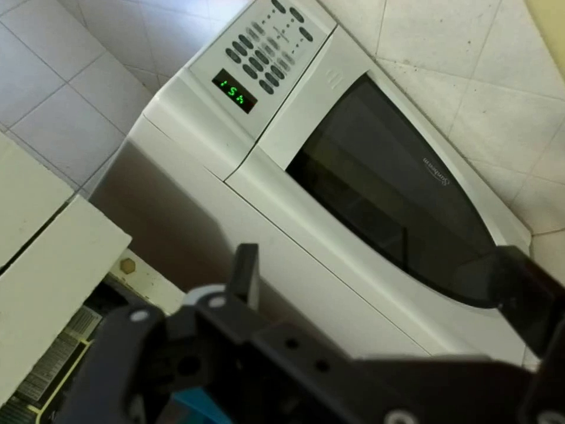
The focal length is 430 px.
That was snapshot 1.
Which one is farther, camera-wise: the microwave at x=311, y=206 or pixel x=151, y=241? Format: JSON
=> {"estimate": "pixel x=151, y=241"}
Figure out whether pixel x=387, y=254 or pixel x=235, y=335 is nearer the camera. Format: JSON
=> {"estimate": "pixel x=235, y=335"}
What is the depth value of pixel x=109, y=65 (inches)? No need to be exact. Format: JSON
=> {"estimate_in": 26}
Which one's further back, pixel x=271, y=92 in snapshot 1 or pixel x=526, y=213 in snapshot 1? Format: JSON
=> {"estimate": "pixel x=526, y=213 in snapshot 1"}
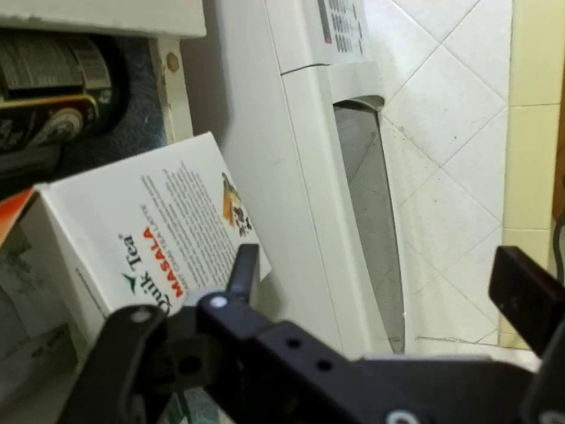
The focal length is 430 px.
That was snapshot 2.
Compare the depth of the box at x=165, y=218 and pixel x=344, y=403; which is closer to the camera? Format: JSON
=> {"estimate": "pixel x=344, y=403"}
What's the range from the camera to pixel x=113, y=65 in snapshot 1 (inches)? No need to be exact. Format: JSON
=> {"estimate_in": 26}
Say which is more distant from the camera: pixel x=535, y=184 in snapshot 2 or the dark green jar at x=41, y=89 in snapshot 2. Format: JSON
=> {"estimate": "pixel x=535, y=184 in snapshot 2"}
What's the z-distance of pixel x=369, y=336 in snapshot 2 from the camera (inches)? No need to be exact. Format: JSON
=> {"estimate_in": 15}
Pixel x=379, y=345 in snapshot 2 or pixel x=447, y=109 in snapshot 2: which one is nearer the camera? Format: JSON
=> {"estimate": "pixel x=379, y=345 in snapshot 2"}
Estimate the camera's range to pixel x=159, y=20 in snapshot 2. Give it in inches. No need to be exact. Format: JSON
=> {"estimate_in": 9}
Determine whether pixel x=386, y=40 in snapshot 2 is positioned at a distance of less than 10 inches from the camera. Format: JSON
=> {"estimate": false}
